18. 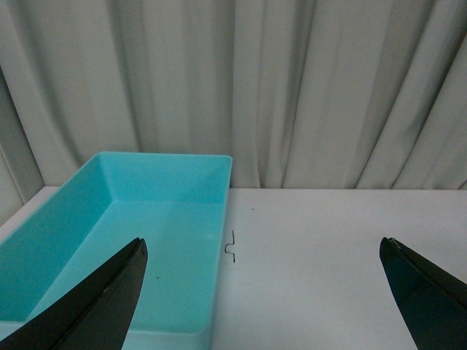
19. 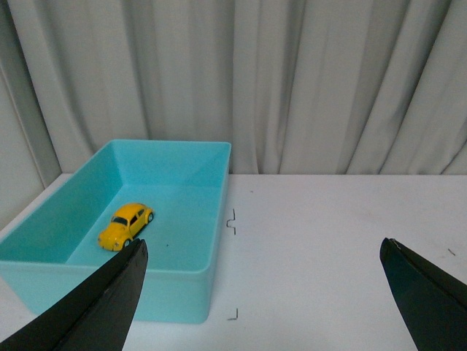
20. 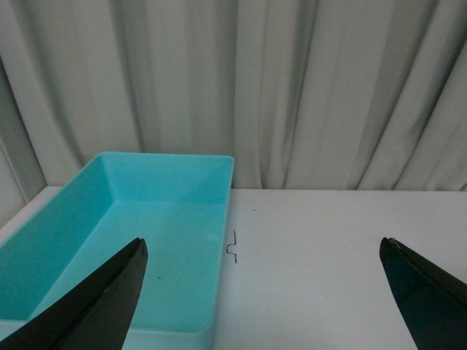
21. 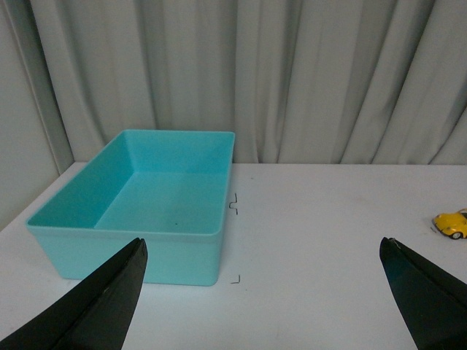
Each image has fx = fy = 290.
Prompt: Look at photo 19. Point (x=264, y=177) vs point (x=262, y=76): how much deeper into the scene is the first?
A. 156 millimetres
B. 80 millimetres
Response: A

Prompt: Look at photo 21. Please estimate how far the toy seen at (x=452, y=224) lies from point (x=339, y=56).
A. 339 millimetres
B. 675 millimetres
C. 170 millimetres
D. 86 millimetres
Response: A

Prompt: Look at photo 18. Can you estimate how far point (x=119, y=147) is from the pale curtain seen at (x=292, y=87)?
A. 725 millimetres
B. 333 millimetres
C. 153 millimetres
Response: B

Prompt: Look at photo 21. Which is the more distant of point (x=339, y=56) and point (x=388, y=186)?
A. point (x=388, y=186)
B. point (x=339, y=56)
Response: A

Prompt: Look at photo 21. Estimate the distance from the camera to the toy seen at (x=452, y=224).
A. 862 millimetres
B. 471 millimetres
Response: B

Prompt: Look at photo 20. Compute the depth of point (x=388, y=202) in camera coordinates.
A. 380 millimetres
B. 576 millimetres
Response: B

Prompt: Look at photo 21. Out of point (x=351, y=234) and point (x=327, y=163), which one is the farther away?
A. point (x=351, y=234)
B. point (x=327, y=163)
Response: B

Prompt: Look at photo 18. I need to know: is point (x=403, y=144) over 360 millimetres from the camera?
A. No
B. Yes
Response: B

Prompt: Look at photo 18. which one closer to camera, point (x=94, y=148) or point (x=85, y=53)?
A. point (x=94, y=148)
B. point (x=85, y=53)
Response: B

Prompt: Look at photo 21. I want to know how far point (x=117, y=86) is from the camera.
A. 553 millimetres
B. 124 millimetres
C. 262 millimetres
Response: A

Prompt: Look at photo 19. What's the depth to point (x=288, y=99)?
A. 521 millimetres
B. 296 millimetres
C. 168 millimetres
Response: A

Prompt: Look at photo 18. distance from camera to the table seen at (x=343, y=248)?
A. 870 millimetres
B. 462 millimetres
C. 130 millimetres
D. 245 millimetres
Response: B

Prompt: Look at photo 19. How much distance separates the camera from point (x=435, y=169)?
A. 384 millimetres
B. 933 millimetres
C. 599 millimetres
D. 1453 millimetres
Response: C

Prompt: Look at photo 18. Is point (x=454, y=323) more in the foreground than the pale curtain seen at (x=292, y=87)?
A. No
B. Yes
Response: B

